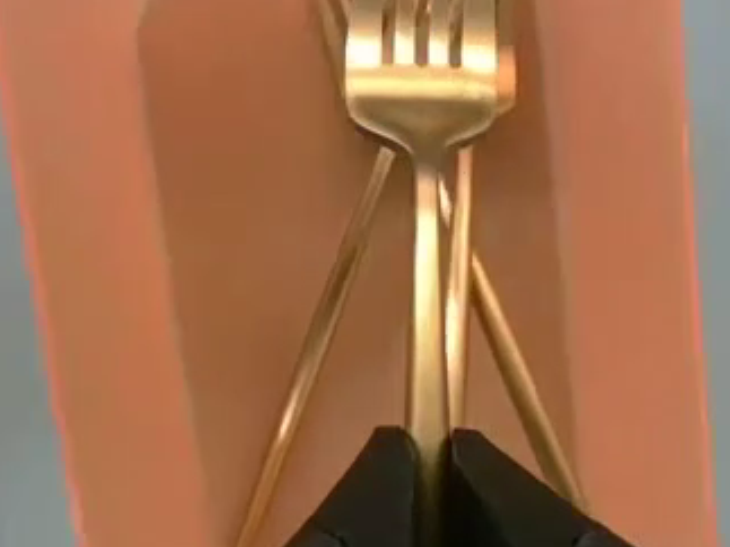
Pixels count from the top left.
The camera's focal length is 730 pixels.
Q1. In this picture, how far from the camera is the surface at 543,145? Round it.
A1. 20 centimeters

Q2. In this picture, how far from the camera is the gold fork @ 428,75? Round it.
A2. 12 centimeters

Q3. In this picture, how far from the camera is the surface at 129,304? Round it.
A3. 20 centimeters

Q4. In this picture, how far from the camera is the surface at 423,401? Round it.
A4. 10 centimeters

